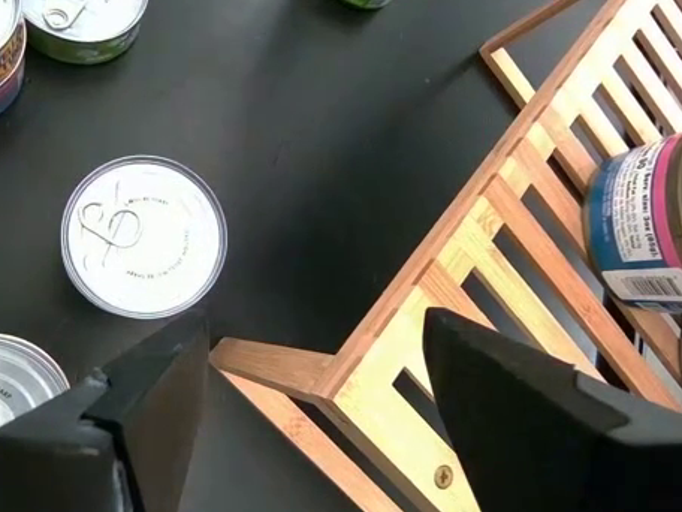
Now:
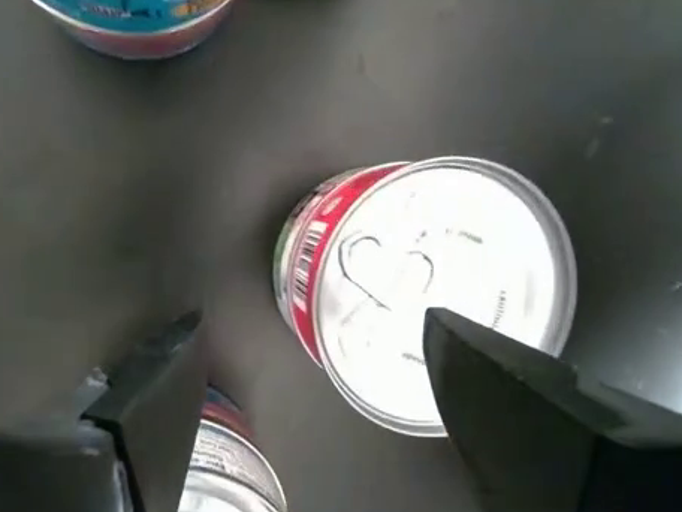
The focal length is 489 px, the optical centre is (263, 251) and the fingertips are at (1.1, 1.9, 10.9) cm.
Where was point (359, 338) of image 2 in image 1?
[96, 260]
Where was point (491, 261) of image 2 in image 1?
[177, 213]
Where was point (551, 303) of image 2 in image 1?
[217, 236]
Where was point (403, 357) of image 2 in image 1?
[127, 273]
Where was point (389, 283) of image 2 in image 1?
[113, 230]
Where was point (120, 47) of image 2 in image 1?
out of view
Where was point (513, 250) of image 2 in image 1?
[188, 206]
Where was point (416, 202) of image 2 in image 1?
[122, 183]
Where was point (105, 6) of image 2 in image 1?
out of view
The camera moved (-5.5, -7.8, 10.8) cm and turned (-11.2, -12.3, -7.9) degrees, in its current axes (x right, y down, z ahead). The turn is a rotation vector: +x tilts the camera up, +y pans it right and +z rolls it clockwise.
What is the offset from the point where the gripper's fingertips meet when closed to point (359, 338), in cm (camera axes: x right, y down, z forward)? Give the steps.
Match in image 1: (96, 260)
Lens distortion: small
With the camera's turn undone = (96, 260) rotated by (11.2, 12.3, 7.9) degrees = (212, 150)
Shift in y = 150 − 338 = -188 px
Pixels from centre = 150 − 251 = -101 px
Depth = (focal length × move down − pixels from centre × move ahead) / shift = (489 × (-7.8) − (-101) × 10.8) / (-188) = (-3814.2 − (-1090.8)) / (-188) = -2723.4 / (-188) = 14.5 cm
Right of the camera = (x − centre x) × depth / focal length = (359 − 263) × 14.5 / 489 = 2.8 cm
Down from the camera = (y − centre y) × depth / focal length = (338 − 251) × 14.5 / 489 = 2.6 cm
From the fingertips = (right, down, depth) − fingertips = (2.8, 2.6, 14.5) − (1.1, 1.9, 10.9) = (1.7, 0.7, 3.6) cm
Is that point where the fingertips would close? no
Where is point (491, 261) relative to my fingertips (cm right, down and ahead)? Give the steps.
Match in image 1: (177, 213)
Lens distortion: small
With the camera's turn undone = (177, 213) rotated by (11.2, 12.3, 7.9) degrees = (295, 111)
Shift in x = 295 − 491 = -196 px
Pixels from centre = 295 − 263 = 32 px
Depth = (focal length × move right − pixels from centre × move ahead) / shift = (489 × (-5.5) − 32 × 10.8) / (-196) = (-2689.5 − 345.6) / (-196) = -3035.1 / (-196) = 15.5 cm
Right of the camera = (x − centre x) × depth / focal length = (491 − 263) × 15.5 / 489 = 7.2 cm
Down from the camera = (y − centre y) × depth / focal length = (261 − 251) × 15.5 / 489 = 0.3 cm
From the fingertips = (right, down, depth) − fingertips = (7.2, 0.3, 15.5) − (1.1, 1.9, 10.9) = (6.1, -1.6, 4.6) cm
Is that point where the fingertips would close? no
